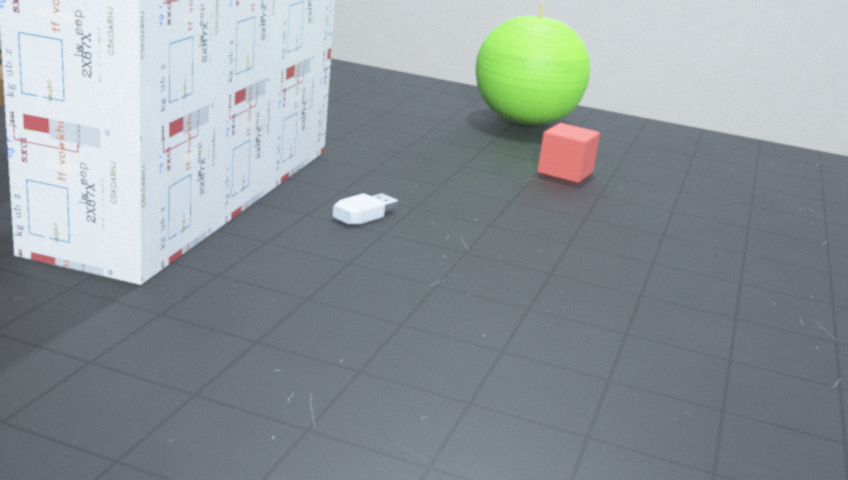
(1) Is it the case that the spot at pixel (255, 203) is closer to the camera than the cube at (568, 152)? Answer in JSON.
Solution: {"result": true}
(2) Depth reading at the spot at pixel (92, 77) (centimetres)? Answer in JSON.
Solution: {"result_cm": 36.4}
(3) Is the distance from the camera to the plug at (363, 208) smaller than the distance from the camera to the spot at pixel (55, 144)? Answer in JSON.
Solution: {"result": false}
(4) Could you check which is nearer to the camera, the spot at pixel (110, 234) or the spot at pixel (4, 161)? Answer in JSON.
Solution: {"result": "spot at pixel (110, 234)"}
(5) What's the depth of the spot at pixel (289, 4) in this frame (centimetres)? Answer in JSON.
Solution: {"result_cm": 48.2}
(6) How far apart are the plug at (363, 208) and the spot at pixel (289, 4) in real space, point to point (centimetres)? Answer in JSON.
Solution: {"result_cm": 10.9}
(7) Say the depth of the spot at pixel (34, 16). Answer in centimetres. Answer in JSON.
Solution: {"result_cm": 36.1}
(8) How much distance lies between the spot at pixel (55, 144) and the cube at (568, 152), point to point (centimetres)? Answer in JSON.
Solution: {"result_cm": 30.2}
